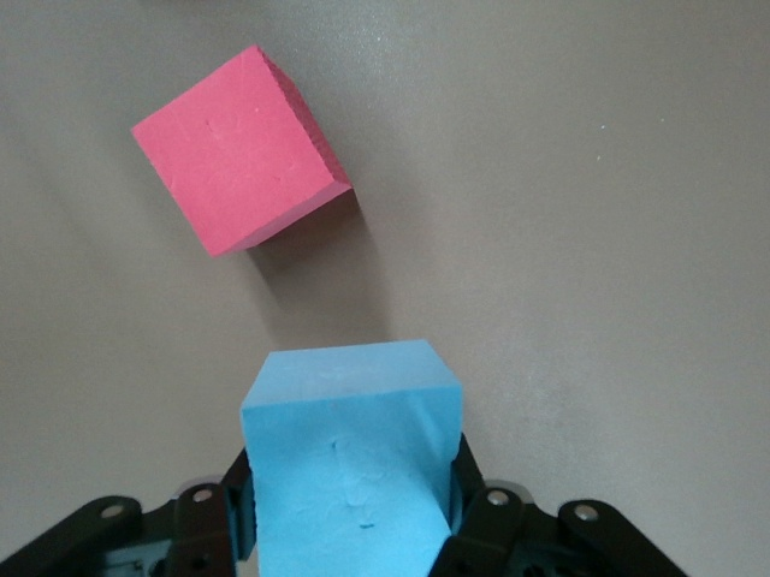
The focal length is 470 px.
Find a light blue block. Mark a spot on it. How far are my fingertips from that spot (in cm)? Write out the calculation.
Where the fingertips would meet: at (359, 469), depth ≈ 16.4 cm
Light blue block: at (351, 427), depth ≈ 12.5 cm
Ahead = object depth − fingertip depth = 12.5 − 16.4 = -3.9 cm
Right of the fingertips ≈ 0.0 cm
Down from the fingertips ≈ -2.6 cm
Distance = √(ahead² + right² + down²) = √((-3.9)² + 0.0² + (-2.6)²) = 4.7 cm
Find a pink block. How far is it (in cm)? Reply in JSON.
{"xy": [238, 150], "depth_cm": 18.5}
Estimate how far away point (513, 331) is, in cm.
25.4
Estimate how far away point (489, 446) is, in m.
0.268
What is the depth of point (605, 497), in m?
0.270
